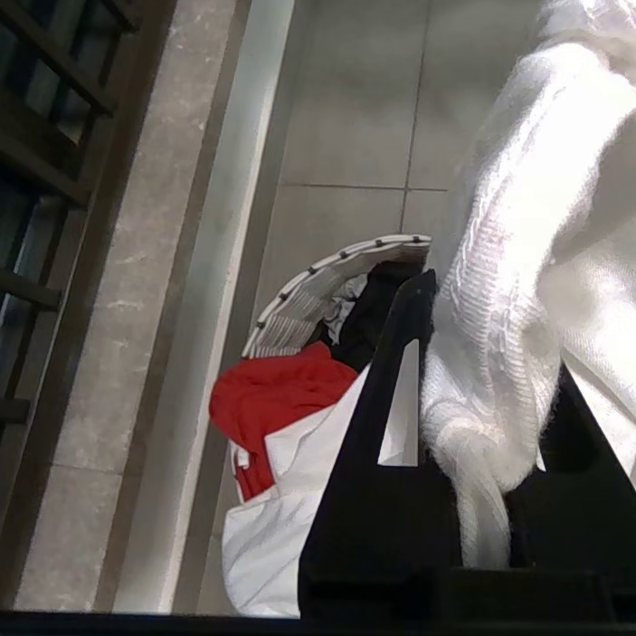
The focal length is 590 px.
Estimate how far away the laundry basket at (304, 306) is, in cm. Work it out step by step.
True span ~ 21.0 cm
Edge pixels: (241, 354), (404, 234)
Span in the image = sqrt((404 - 241)**2 + (354 - 234)**2) = 202 px
Distance = focal length * true span / span in the image = 590 * 21.0 / 202 = 61.3 cm
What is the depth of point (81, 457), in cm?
67.7
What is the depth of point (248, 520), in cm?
54.2
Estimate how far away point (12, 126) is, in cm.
62.6
